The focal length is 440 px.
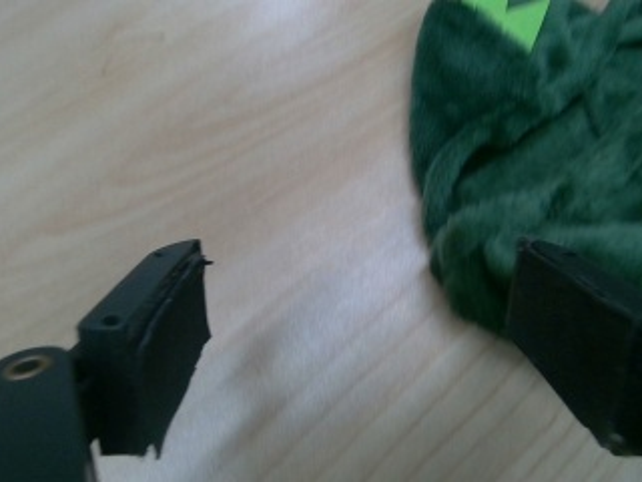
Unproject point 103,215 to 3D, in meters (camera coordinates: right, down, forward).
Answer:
(-0.079, -0.009, 0.155)

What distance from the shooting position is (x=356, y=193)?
0.514 ft

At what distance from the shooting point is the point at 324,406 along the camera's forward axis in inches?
5.10

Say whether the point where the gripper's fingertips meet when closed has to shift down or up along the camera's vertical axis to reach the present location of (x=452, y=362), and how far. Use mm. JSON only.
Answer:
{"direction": "down", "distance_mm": 31}

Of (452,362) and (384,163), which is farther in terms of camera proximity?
(384,163)

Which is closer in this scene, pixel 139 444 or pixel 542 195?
pixel 139 444

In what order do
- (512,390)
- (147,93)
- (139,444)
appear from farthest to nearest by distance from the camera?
1. (147,93)
2. (512,390)
3. (139,444)

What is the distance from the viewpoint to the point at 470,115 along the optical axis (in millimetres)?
154

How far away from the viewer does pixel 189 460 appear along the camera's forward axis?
0.125 meters

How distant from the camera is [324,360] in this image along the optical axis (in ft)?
0.442

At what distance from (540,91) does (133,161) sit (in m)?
0.150

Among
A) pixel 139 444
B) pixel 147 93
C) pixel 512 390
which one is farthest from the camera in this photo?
pixel 147 93

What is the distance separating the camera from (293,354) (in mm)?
136

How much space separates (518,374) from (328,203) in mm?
82

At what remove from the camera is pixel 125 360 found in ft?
0.208

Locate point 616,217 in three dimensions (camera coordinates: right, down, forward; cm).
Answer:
(8.6, -0.7, 12.8)

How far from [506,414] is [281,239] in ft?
0.288

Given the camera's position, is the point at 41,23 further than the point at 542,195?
Yes

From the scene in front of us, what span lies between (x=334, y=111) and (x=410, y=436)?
11.8 centimetres

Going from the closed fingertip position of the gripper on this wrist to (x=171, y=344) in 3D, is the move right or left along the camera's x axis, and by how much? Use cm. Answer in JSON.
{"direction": "left", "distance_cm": 3.4}

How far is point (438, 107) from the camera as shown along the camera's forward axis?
0.519 ft

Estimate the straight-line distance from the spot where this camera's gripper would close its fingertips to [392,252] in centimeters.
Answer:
3.9

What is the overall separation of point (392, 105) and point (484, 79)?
0.113ft

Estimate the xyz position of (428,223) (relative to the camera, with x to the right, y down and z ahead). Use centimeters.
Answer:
(3.6, -0.6, 14.9)

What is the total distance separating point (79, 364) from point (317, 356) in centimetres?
8.1

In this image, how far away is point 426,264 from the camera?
14.6cm

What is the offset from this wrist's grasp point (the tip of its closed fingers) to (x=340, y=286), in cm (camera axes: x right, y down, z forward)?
(-0.1, 0.8, 3.1)
